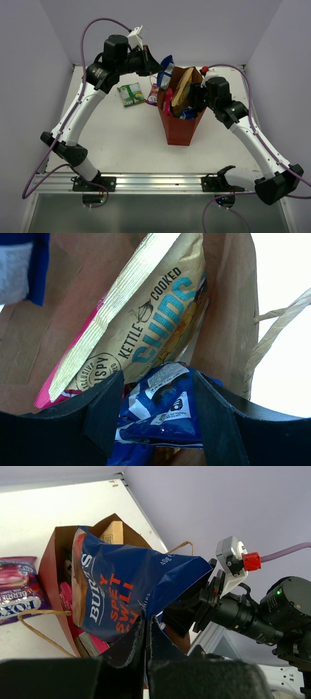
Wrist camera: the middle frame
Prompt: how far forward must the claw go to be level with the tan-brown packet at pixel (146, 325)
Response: 2.2 in.

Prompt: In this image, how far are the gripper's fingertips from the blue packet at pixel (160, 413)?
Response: 1.6 in.

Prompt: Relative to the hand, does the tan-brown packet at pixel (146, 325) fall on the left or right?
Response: Left.

